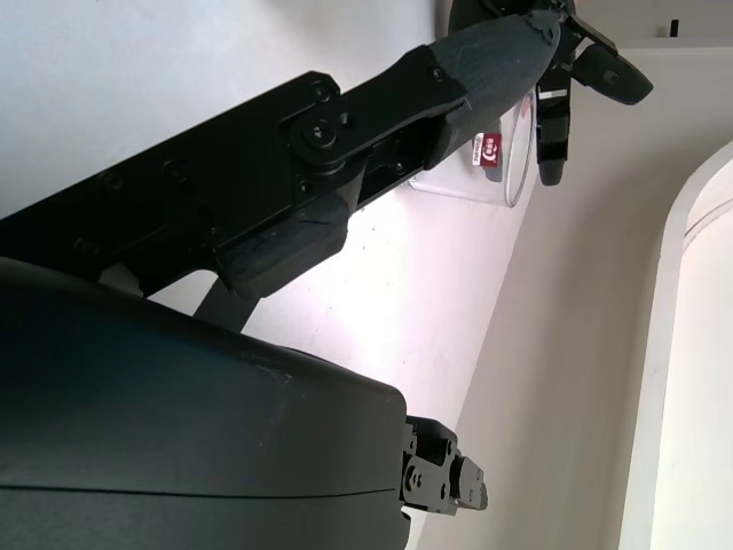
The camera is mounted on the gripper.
Q1. distance camera the point at (2, 343)
A1. It's about 46 mm away.

